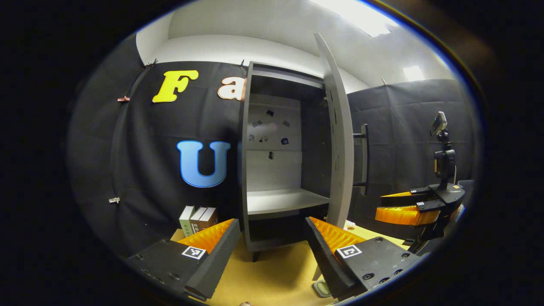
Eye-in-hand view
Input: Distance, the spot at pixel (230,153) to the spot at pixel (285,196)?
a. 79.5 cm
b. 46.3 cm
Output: b. 46.3 cm
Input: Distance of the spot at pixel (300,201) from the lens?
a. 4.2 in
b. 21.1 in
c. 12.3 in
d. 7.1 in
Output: b. 21.1 in
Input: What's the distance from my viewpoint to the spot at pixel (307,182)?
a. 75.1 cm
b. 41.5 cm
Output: a. 75.1 cm
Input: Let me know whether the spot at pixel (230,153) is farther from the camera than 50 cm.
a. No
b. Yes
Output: b. Yes
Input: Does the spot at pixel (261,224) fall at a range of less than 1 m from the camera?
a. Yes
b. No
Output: a. Yes
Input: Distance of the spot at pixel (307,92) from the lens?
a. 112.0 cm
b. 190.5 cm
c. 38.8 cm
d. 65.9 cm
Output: d. 65.9 cm
